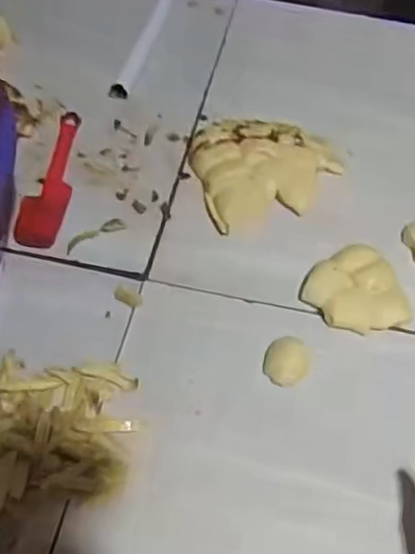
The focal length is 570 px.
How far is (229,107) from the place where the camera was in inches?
31.14

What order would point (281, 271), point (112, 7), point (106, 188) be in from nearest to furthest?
1. point (281, 271)
2. point (106, 188)
3. point (112, 7)

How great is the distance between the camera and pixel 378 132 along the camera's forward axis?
77.9 centimetres

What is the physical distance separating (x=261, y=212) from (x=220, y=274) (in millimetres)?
94

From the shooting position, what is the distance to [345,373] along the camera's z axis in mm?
743

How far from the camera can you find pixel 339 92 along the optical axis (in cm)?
79.4

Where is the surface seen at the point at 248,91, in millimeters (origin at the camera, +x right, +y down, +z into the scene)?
(59, -238, 801)

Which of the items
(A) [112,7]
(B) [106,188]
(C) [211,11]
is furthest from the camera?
(A) [112,7]

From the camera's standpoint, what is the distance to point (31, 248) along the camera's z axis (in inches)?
27.04

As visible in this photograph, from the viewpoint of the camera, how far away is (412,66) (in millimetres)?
779

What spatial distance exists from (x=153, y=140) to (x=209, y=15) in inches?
10.25

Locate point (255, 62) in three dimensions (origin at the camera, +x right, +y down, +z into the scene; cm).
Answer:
(6.9, -27.8, 81.2)

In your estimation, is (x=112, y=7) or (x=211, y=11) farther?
(x=112, y=7)

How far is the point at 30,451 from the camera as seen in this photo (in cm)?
52.1

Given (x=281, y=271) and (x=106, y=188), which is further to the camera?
(x=106, y=188)

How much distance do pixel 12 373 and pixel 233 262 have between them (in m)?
0.26

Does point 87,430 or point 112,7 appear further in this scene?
point 112,7

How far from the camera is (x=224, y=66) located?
0.83 meters

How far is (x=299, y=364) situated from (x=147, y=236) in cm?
23.5

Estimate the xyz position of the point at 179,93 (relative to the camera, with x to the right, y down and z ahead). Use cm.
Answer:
(-3.1, -23.1, 80.2)

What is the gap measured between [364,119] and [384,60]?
0.264 feet

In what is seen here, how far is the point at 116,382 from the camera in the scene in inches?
22.84

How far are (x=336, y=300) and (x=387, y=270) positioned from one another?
0.227 feet
